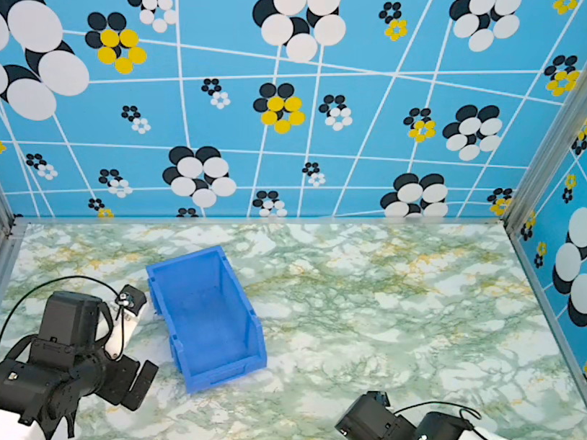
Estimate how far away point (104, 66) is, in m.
0.977
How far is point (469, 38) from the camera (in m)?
0.934
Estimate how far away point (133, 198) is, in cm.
122.2
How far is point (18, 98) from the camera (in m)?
1.019
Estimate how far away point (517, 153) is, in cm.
111.8
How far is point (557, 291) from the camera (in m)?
1.106
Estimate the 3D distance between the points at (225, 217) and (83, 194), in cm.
33.0
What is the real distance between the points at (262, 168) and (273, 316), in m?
0.334
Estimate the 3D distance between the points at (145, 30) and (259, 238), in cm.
49.3
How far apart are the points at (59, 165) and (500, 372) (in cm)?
97.8
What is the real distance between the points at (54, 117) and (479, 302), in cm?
93.7
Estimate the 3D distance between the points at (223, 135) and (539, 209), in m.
0.714
